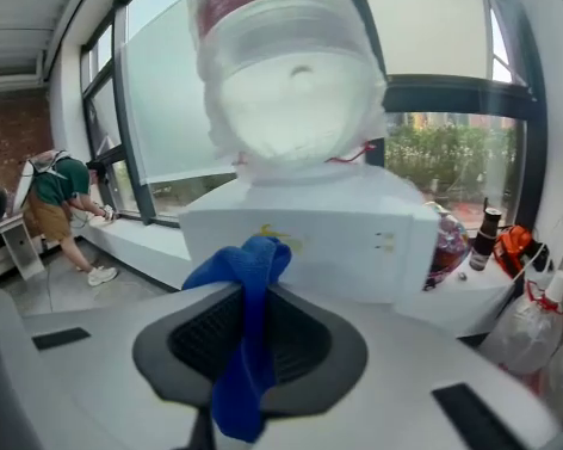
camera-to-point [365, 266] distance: 17 centimetres
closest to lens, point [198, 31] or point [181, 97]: point [198, 31]
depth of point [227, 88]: 17 centimetres
